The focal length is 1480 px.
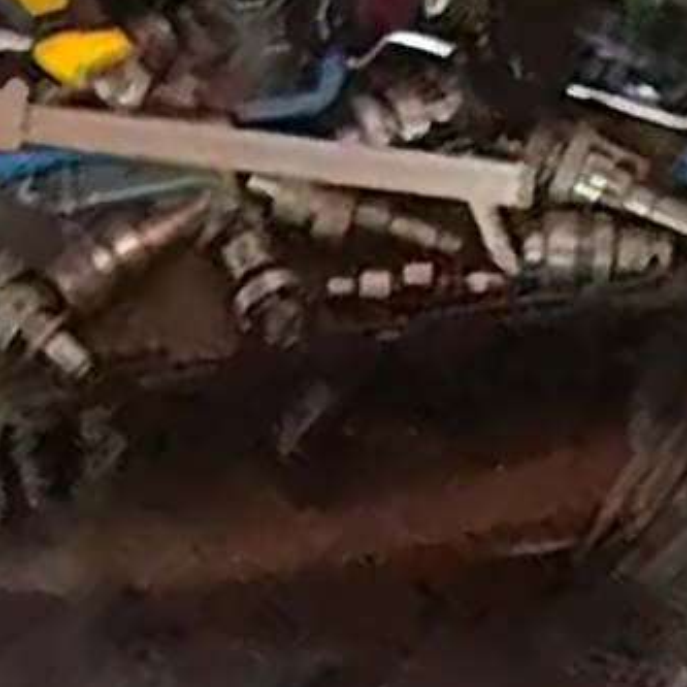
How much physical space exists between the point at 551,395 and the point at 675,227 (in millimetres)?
220

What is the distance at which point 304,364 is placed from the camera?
80.8 centimetres

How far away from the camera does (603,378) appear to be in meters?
0.836

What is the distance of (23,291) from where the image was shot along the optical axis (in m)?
0.619

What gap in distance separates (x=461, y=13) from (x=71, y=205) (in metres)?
0.193

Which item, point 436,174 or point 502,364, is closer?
point 436,174

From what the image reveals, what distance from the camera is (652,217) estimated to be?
0.626m

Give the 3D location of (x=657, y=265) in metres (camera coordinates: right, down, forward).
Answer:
(0.131, -0.033, 0.614)

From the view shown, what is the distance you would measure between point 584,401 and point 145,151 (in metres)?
0.326

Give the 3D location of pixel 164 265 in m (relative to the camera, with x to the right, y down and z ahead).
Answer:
(-0.077, -0.034, 0.641)

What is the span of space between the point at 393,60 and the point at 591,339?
0.794ft

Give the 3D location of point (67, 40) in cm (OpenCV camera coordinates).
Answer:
(-11.8, -13.0, 63.9)

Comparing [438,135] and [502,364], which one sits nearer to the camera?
[438,135]

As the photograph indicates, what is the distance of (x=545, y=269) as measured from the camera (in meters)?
0.615

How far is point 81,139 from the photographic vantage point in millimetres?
633

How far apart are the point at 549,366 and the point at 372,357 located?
0.339 ft

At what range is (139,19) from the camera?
2.176 feet

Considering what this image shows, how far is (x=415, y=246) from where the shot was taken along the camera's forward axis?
63.1 cm

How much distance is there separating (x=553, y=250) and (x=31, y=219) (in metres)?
0.229

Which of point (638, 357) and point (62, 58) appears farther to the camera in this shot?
point (638, 357)

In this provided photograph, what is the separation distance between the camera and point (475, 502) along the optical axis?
82.0cm
